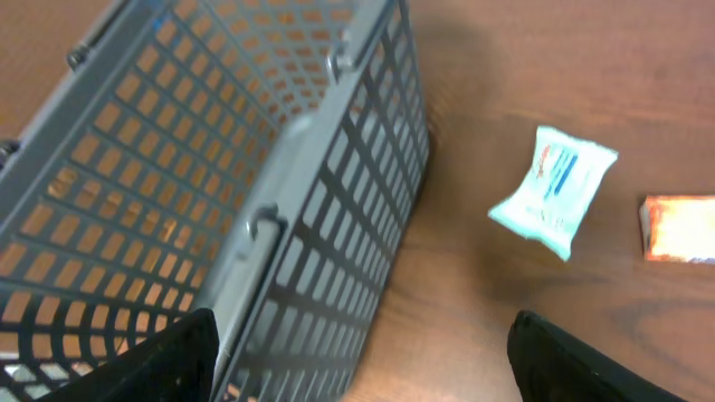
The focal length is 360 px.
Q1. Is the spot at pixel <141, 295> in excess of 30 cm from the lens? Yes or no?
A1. Yes.

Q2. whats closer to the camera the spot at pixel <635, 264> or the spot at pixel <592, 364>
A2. The closer one is the spot at pixel <592, 364>.

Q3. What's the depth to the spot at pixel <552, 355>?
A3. 7.5 cm or so.

